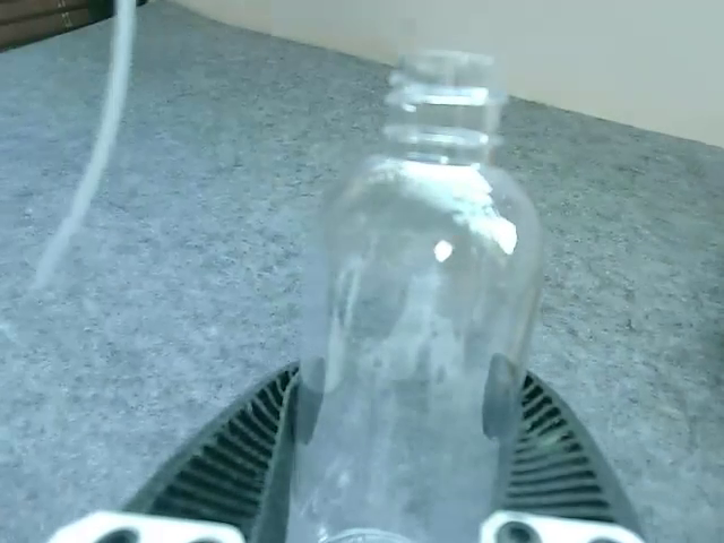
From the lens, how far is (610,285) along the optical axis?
273mm

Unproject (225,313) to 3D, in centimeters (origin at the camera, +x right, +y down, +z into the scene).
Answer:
(-7.7, 2.2, 26.3)

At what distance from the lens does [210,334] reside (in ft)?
0.833

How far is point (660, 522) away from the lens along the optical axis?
0.611 ft

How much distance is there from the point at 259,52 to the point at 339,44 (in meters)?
0.082

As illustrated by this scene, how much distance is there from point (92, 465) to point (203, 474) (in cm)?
15.3

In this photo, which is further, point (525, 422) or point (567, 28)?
point (567, 28)

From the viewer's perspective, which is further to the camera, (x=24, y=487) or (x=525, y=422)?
(x=24, y=487)

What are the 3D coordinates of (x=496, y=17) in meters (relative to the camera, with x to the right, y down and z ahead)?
(0.098, -0.206, 0.414)

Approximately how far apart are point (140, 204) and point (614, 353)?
29.3cm

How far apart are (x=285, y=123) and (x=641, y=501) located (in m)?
0.345

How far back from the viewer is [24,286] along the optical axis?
0.918ft

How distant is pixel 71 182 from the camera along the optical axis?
354mm

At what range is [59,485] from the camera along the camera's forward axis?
19.9cm

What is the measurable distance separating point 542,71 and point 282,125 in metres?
0.215

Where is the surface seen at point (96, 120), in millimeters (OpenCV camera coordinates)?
(-228, -125, 421)

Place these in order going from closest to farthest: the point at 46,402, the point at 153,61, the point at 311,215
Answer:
the point at 46,402
the point at 311,215
the point at 153,61

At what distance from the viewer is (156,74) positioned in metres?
0.486

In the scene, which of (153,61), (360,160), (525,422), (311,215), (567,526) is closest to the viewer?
(567,526)

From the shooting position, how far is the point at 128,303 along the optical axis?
10.63 inches

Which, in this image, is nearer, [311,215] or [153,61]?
[311,215]

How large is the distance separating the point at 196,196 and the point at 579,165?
0.866ft

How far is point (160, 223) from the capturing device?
319 mm
